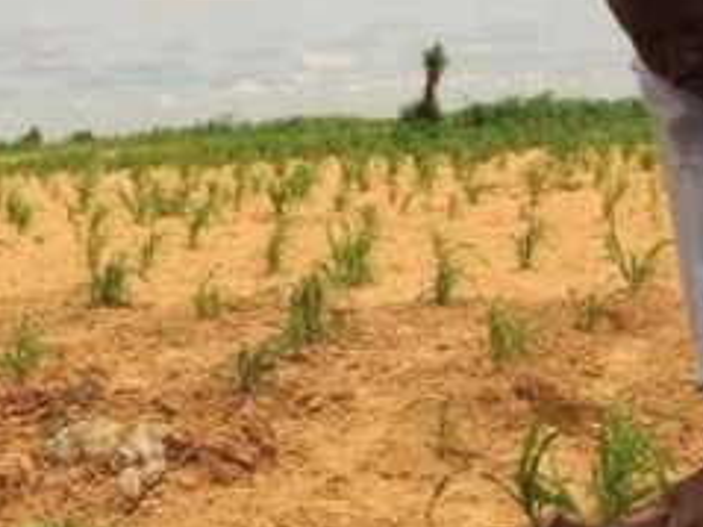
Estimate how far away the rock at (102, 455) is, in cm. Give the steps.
Edges: (43, 450), (170, 466)
True size ≈ 25.8 cm
Apparent size = √((170 - 43)² + (466 - 450)²) = 128 px
Focal length ≈ 1670 px
Depth = focal length · true size / apparent size = 1670 · 25.8 / 128 = 336.6 cm
